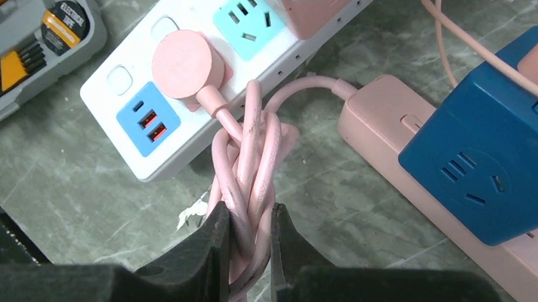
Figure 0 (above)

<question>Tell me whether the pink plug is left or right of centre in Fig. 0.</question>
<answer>left</answer>
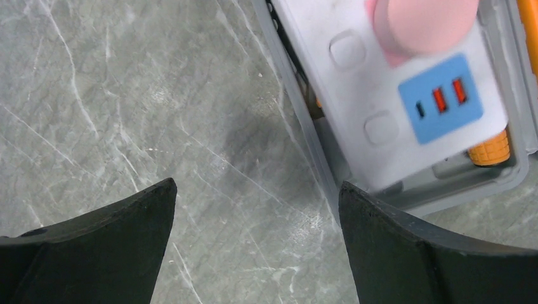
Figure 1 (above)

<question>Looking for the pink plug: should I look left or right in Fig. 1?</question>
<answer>right</answer>
